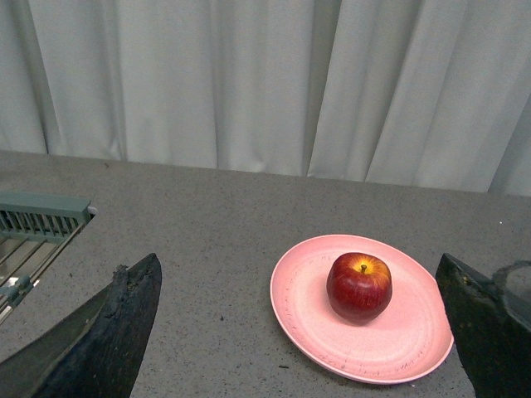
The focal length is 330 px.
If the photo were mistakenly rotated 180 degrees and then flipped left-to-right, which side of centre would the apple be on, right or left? right
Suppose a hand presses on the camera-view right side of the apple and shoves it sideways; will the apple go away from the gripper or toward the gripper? toward the gripper
